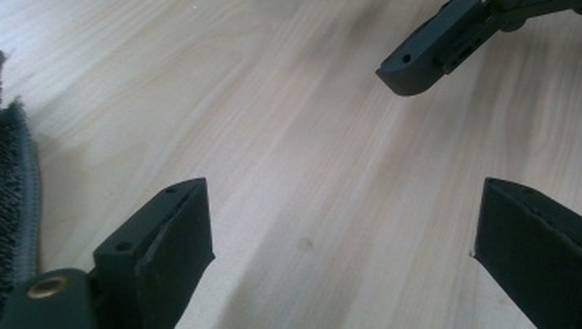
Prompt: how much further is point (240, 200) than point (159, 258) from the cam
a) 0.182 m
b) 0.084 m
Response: b) 0.084 m

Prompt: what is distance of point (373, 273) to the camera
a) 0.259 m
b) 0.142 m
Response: b) 0.142 m

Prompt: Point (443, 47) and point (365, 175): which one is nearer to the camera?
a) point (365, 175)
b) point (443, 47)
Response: b) point (443, 47)

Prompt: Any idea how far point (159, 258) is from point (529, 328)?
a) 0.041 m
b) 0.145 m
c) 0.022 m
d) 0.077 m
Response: b) 0.145 m

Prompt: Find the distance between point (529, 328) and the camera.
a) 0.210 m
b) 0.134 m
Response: b) 0.134 m

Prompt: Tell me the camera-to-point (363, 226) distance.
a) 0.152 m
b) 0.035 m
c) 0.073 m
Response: a) 0.152 m

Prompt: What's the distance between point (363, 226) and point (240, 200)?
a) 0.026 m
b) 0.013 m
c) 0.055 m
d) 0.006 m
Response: c) 0.055 m

